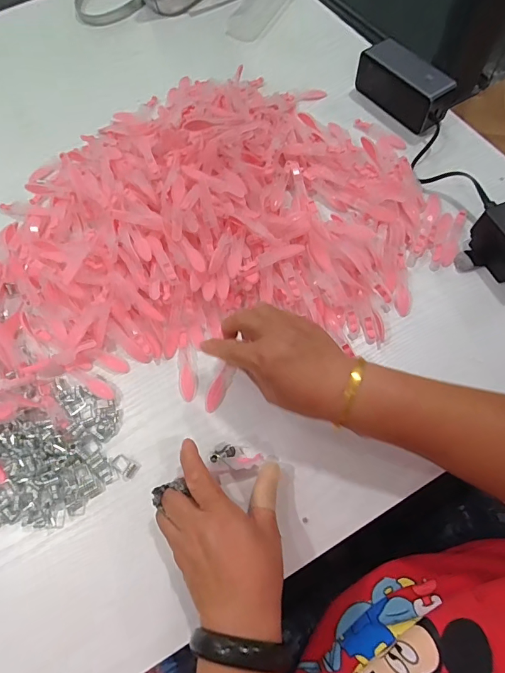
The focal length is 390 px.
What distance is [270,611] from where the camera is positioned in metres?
0.273

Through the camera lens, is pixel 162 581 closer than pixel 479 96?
Yes

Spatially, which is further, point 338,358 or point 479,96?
point 479,96

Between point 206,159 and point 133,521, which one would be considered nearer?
point 133,521

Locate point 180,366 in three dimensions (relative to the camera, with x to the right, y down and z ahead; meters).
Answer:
(-0.075, 0.032, 0.408)

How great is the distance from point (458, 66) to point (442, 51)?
3.12 inches

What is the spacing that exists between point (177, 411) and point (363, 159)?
0.380 meters

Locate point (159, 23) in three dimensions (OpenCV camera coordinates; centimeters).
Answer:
(-15.4, -52.0, 64.8)

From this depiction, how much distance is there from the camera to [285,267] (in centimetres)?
41.5

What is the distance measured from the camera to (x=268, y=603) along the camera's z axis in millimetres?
275

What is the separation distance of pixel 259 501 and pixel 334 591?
0.770 feet

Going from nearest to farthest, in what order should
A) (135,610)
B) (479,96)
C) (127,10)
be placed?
(135,610)
(127,10)
(479,96)

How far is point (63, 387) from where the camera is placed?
1.317 feet

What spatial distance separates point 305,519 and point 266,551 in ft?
0.213

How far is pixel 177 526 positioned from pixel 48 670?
15.7 centimetres

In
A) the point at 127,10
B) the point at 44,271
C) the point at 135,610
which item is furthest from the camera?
the point at 127,10

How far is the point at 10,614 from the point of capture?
0.326m

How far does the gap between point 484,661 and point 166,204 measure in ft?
1.515

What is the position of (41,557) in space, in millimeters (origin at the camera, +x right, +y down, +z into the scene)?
(-185, 194, 342)

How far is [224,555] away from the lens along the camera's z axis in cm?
28.4

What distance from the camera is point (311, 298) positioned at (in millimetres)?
412

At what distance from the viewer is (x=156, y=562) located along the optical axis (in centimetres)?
33.8

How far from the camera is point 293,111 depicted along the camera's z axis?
1.756ft
